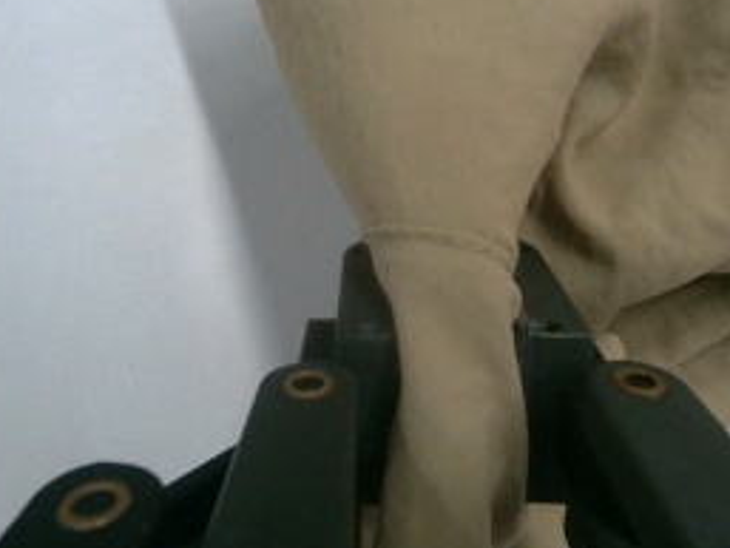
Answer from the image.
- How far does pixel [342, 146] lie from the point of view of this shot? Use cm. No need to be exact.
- 9 centimeters
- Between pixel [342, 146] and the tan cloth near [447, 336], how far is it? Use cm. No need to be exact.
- 3 centimeters
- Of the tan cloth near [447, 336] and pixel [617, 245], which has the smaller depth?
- the tan cloth near [447, 336]
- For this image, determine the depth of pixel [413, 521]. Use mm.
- 73 millimeters
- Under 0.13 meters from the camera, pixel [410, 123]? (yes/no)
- yes
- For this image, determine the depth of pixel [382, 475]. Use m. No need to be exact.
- 0.08 meters
